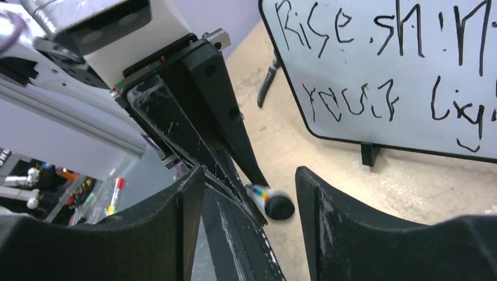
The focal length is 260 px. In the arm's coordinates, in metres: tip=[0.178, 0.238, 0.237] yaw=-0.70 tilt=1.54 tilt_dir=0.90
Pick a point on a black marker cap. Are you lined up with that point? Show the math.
Black marker cap: pixel (278, 208)
Spot straight below the gripper: (276, 205)
Gap right in the image ≈ -0.001 m
Gap up in the image ≈ 0.000 m
Image right, in the arm's axes = (cos(yaw), sin(yaw)) = (cos(-0.70), sin(-0.70)) = (0.765, -0.644)
Image up, in the arm's axes = (-sin(yaw), cos(yaw)) = (0.644, 0.765)
Move = gap right × image right + gap up × image up = -0.001 × (0.765, -0.644) + 0.000 × (0.644, 0.765) = (-0.001, 0.001) m
New position = tip + move = (0.178, 0.238) + (-0.001, 0.001) = (0.177, 0.239) m
Length of the move = √((-0.001)² + 0.001²) = 0.001 m
Lined up (within 0.02 m)? 0.001 < 0.02, so yes
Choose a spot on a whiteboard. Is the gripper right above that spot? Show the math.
Whiteboard: pixel (388, 61)
Spot straight below the gripper: (276, 205)
Gap right in the image ≈ 0.099 m
Gap up in the image ≈ 0.131 m
Image right, in the arm's axes = (cos(yaw), sin(yaw)) = (cos(-0.70), sin(-0.70)) = (0.765, -0.644)
Image up, in the arm's axes = (-sin(yaw), cos(yaw)) = (0.644, 0.765)
Move = gap right × image right + gap up × image up = 0.099 × (0.765, -0.644) + 0.131 × (0.644, 0.765) = (0.160, 0.036) m
New position = tip + move = (0.178, 0.238) + (0.160, 0.036) = (0.338, 0.274) m
Length of the move = √(0.160² + 0.036²) = 0.164 m
Lined up (within 0.02 m)? 0.164 ≥ 0.02, so no
